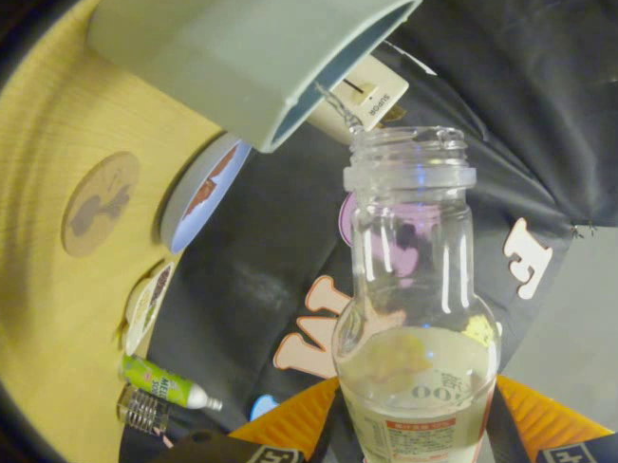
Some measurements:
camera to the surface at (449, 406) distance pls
7.9 cm
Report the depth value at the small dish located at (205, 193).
46.3 cm
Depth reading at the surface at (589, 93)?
57.7 cm
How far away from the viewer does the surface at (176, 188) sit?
36.8 cm
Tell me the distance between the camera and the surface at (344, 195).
91.1 cm
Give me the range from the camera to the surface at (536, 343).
117.0 cm
